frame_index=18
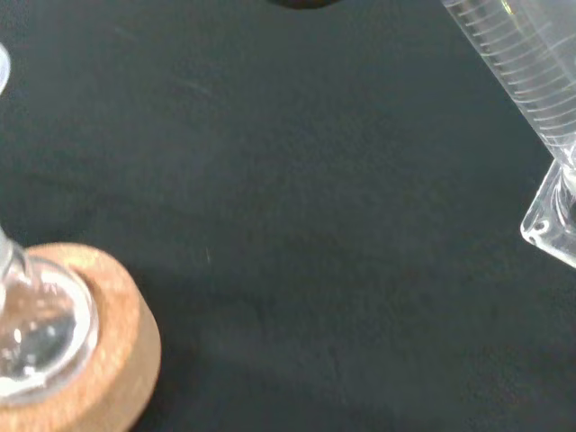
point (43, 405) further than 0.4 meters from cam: No
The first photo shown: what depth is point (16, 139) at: 0.317 meters
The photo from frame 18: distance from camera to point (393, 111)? 0.311 meters
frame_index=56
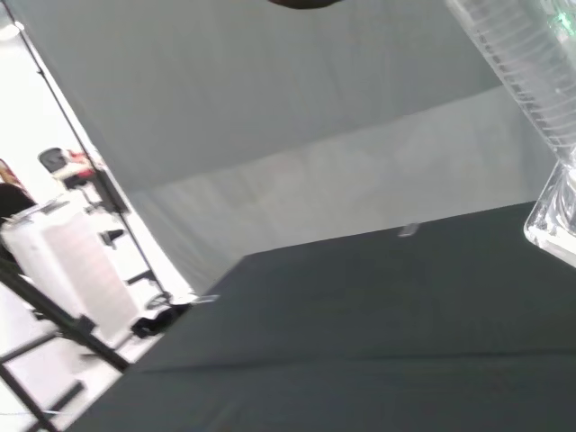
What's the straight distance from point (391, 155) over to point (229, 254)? 0.967 meters
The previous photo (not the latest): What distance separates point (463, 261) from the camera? 0.243 meters
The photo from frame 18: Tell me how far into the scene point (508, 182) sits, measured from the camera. 0.271 meters
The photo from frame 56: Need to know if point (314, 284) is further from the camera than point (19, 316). No
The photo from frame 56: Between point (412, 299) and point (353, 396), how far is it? 0.167 meters
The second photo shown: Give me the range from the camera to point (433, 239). 0.782 meters
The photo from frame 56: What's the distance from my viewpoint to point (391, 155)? 1.783 meters
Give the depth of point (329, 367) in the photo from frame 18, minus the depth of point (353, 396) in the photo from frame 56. -0.314 meters
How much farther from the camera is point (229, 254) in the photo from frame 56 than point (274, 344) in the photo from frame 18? 2.221 meters
